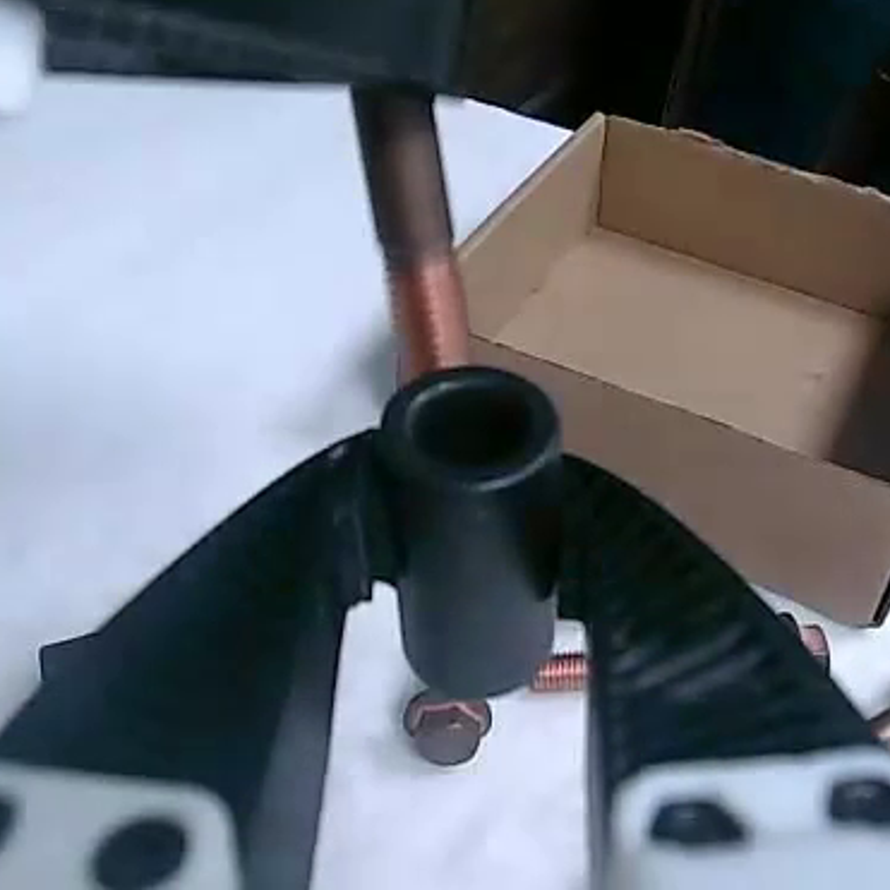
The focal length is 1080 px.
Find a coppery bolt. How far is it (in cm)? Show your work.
Position in the image: (447, 728)
Endpoints: (404, 721), (484, 737)
Span in pixels = √((484 - 404)² + (737 - 721)²) = 82 px
True span ≈ 1.9 cm
Depth = focal length · true span / span in pixels = 1080 · 1.9 / 82 = 25.0 cm
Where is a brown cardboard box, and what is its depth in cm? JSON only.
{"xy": [744, 327], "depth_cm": 39.7}
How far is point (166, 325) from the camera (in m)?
0.37
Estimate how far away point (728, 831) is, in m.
0.07
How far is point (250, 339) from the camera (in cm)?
37.1
